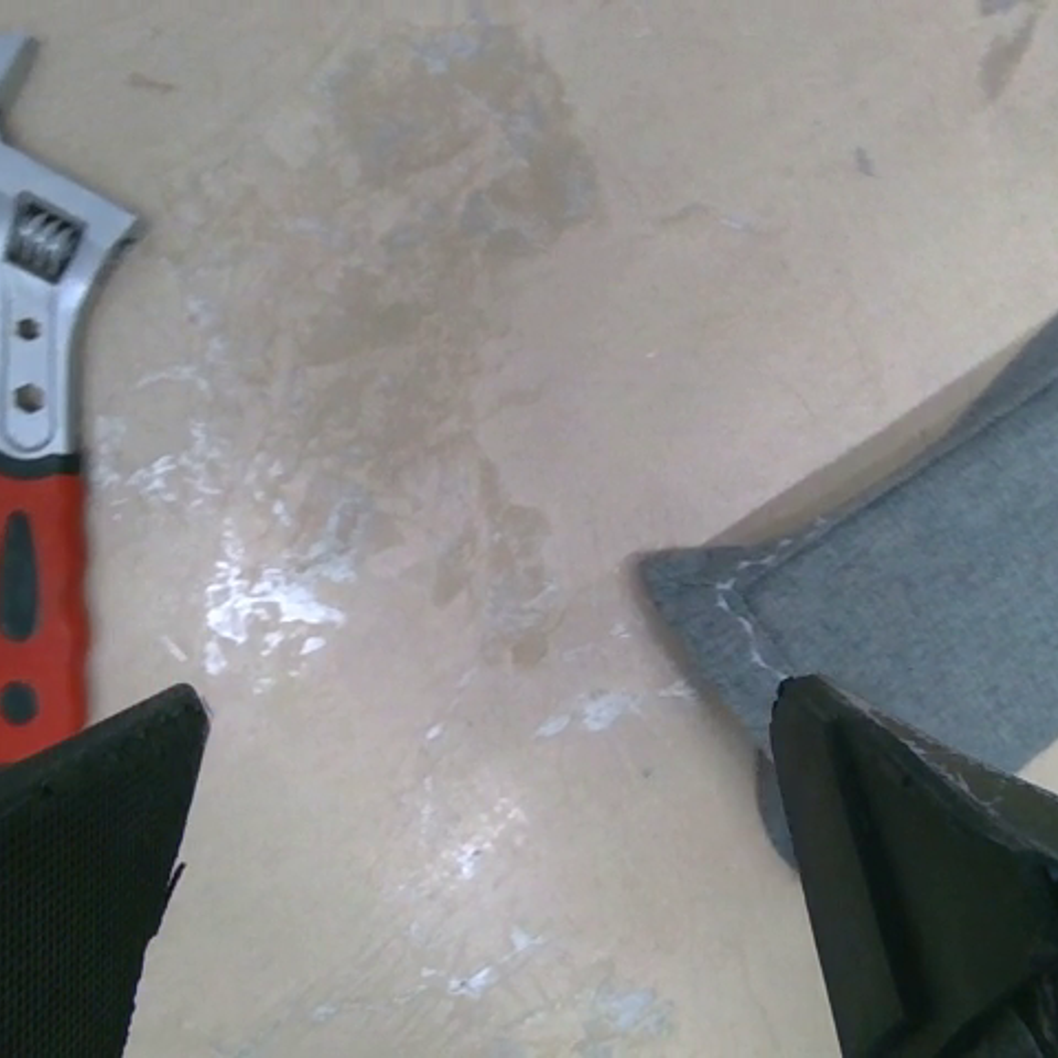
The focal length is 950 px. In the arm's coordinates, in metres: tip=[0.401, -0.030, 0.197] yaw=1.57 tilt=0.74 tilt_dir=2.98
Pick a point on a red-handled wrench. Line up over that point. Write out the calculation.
Red-handled wrench: at (47, 232)
Spot straight below the gripper: (448, 556)
Offset right in the picture ≈ -0.119 m
Offset up in the picture ≈ 0.100 m
Picture right, in the arm's axes = (cos(yaw), sin(yaw)) = (cos(1.57), sin(1.57)) = (0.001, 1.000)
Picture up, in the arm's axes = (-sin(yaw), cos(yaw)) = (-1.000, 0.001)
Move = offset right × picture right + offset up × picture up = -0.119 × (0.001, 1.000) + 0.100 × (-1.000, 0.001) = (-0.100, -0.119) m
Goal = tip + move = (0.401, -0.030) + (-0.100, -0.119) = (0.301, -0.149) m
Distance to move = √((-0.100)² + (-0.119)²) = 0.155 m
Lined up to begin with (within 0.02 m)? 0.155 ≥ 0.02, so no
